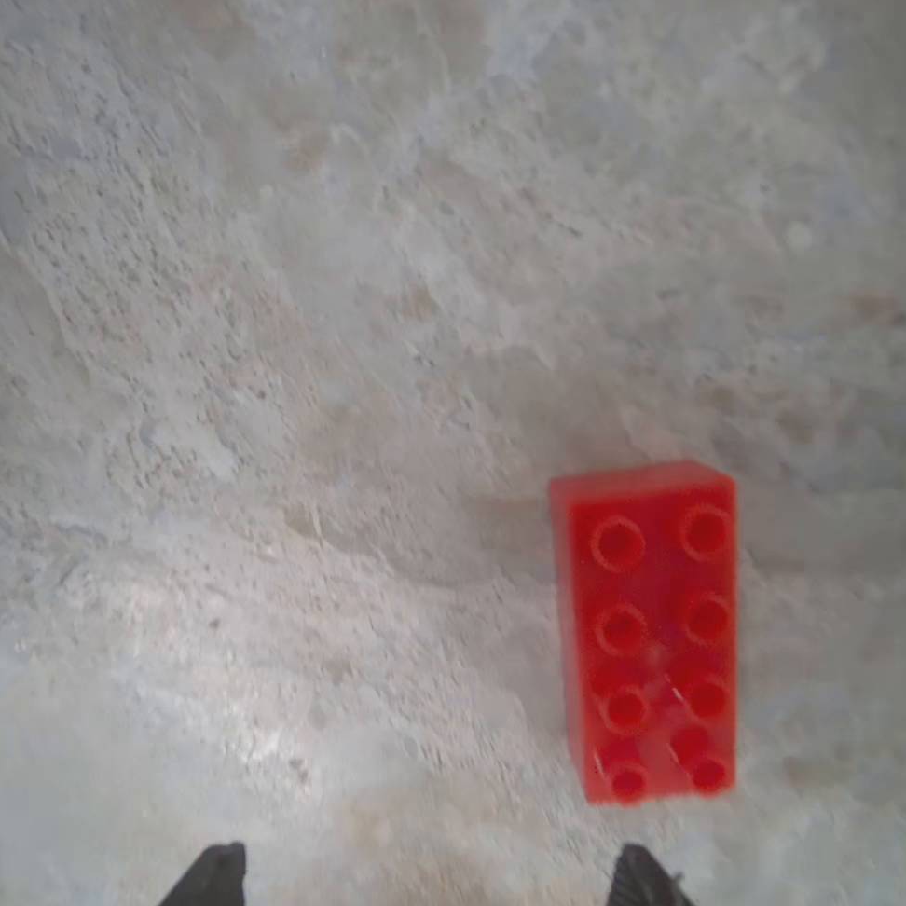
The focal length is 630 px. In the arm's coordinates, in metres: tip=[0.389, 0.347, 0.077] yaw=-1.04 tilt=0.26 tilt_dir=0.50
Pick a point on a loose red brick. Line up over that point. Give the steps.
Loose red brick: pixel (652, 633)
Going straight down, the gripper lands at: (421, 690)
Offset right in the image: about 0.045 m
Offset up in the image: about 0.023 m
Image right, in the arm's axes = (cos(yaw), sin(yaw)) = (cos(-1.04), sin(-1.04)) = (0.506, -0.862)
Image up, in the arm's axes = (-sin(yaw), cos(yaw)) = (0.862, 0.506)
Move = offset right * image right + offset up * image up = 0.045 * (0.506, -0.862) + 0.023 * (0.862, 0.506) = (0.043, -0.027) m
Goal = tip + move = (0.389, 0.347) + (0.043, -0.027) = (0.432, 0.320) m
Length of the move = sqrt(0.043^2 + (-0.027)^2) = 0.051 m
Lined up before the move (within 0.02 m)? 0.051 >= 0.02, so no
